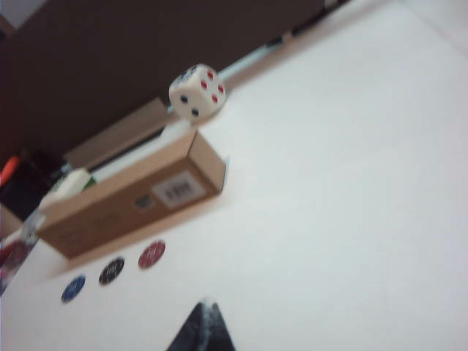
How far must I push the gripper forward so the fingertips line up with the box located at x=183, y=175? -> Close to 0.268 metres.
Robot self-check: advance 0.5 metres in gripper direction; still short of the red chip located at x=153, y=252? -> no
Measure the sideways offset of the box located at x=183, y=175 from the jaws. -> Probably 0.061 metres left.
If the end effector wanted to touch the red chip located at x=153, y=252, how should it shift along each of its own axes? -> It's 0.094 metres left, 0.199 metres down and 0.220 metres forward.
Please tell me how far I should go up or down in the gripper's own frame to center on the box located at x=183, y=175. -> The TCP, moving up or down in the tool frame to center on the box located at x=183, y=175, needs to go 0.122 metres down.
